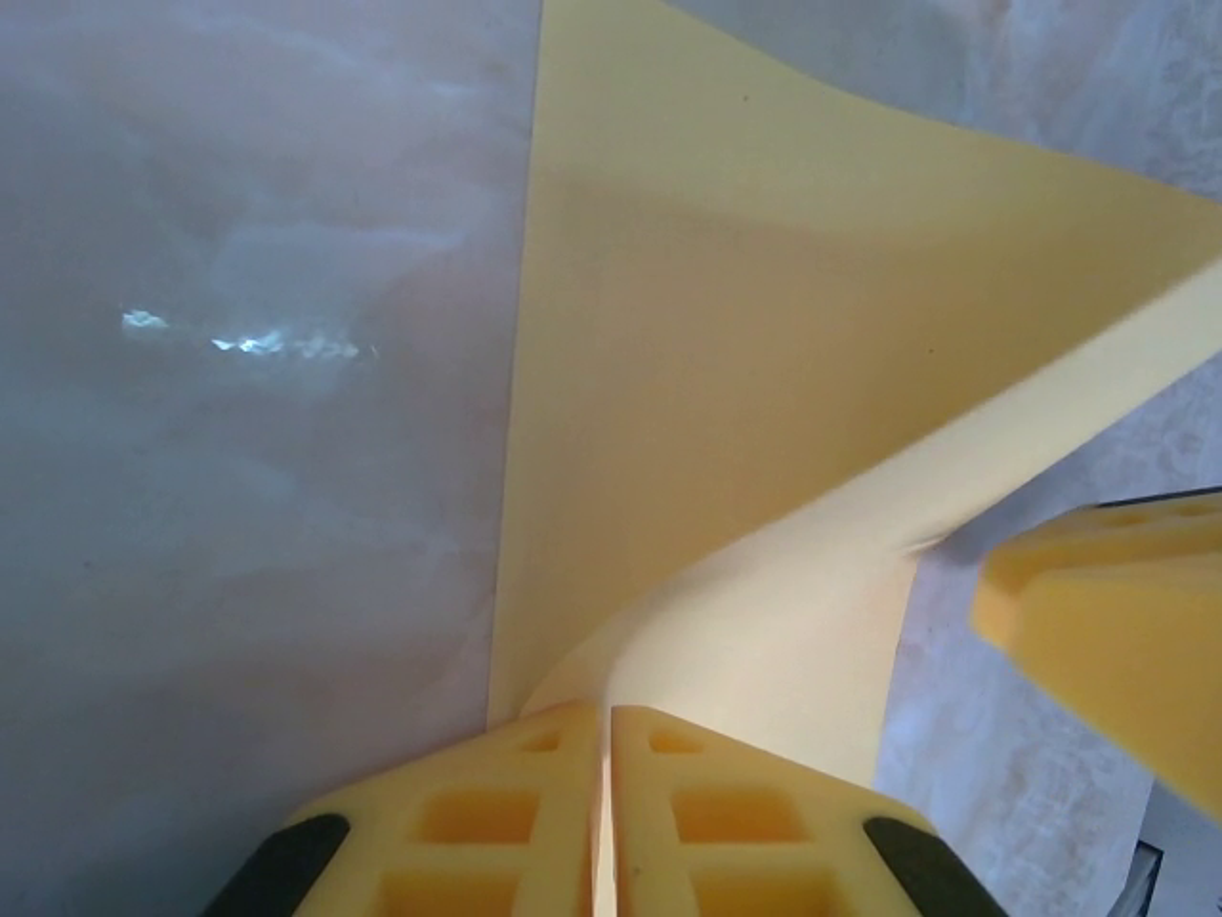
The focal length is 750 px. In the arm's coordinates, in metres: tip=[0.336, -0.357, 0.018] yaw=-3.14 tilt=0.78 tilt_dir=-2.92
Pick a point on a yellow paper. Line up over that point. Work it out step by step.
Yellow paper: pixel (821, 316)
Going straight down, the gripper lands at: (592, 731)
Offset right in the image: about 0.038 m
Offset up in the image: about 0.050 m
Image right, in the arm's axes = (cos(yaw), sin(yaw)) = (cos(-3.14), sin(-3.14)) = (-1.000, -0.002)
Image up, in the arm's axes = (-sin(yaw), cos(yaw)) = (0.002, -1.000)
Move = offset right * image right + offset up * image up = 0.038 * (-1.000, -0.002) + 0.050 * (0.002, -1.000) = (-0.038, -0.050) m
Goal = tip + move = (0.336, -0.357) + (-0.038, -0.050) = (0.298, -0.407) m
Length of the move = sqrt((-0.038)^2 + (-0.050)^2) = 0.063 m
Lined up to begin with (within 0.02 m)? 0.063 >= 0.02, so no
